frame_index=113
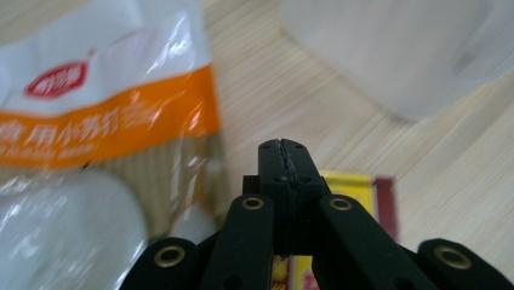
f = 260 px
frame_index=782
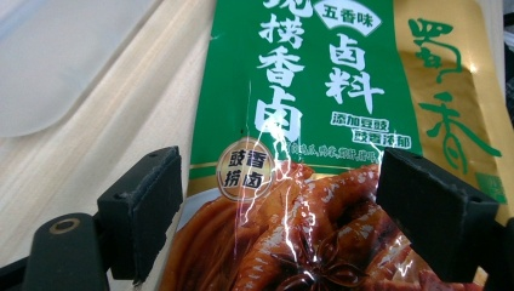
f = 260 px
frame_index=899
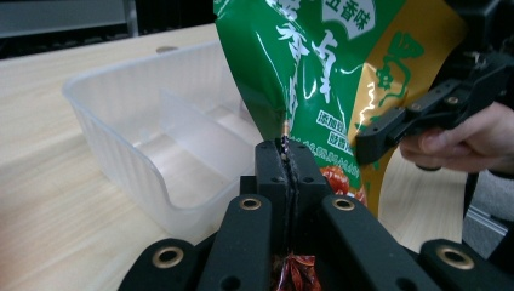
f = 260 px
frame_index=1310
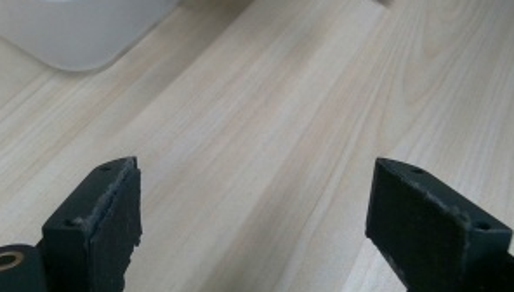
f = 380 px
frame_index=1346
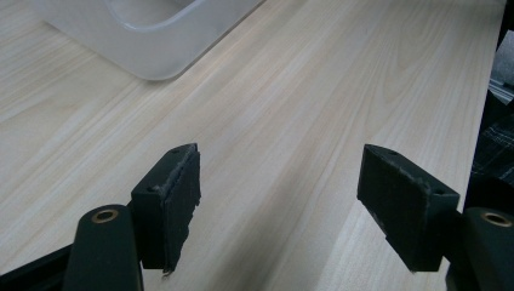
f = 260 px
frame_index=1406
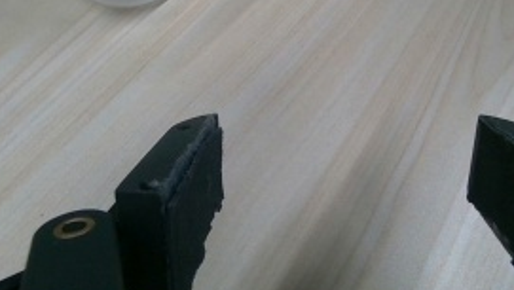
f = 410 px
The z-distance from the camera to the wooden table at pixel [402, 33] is 0.176 meters.
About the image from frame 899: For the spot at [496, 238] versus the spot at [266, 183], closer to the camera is the spot at [266, 183].
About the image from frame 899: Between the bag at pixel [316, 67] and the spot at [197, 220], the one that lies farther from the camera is the spot at [197, 220].
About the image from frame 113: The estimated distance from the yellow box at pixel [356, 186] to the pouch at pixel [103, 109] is 0.151 meters.
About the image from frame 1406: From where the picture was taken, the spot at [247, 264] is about 0.139 meters away.
